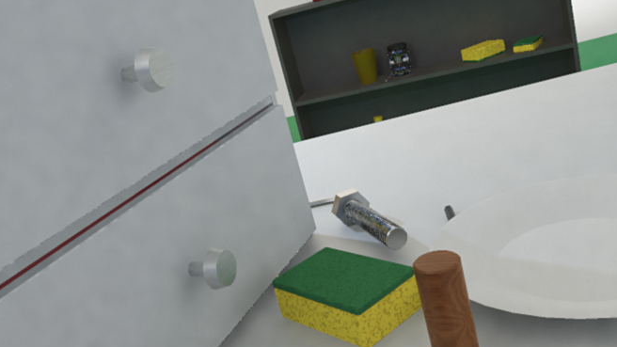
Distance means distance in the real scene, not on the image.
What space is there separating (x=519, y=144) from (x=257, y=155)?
0.33m

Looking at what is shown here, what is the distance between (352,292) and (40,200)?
209mm

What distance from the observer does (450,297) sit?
0.36 metres

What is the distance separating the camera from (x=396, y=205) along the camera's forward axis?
0.65 metres

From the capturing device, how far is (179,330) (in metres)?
0.42

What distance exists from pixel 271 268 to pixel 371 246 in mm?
96

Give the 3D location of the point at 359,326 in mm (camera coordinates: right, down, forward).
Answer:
(33, 98, 421)

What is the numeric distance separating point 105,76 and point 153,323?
15.3 centimetres

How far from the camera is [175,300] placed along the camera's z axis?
41.8 centimetres

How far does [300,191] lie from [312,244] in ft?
0.18

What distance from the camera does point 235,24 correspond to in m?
0.52

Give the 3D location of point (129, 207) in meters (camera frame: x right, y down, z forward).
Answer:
(-0.109, 0.021, 0.393)

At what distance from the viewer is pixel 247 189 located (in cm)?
51.1

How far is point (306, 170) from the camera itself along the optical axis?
0.83m

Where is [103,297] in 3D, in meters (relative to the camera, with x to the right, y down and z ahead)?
(-0.115, 0.070, 0.362)

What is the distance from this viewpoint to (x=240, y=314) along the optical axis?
48.4 cm

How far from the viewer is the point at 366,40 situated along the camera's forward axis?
226.4cm
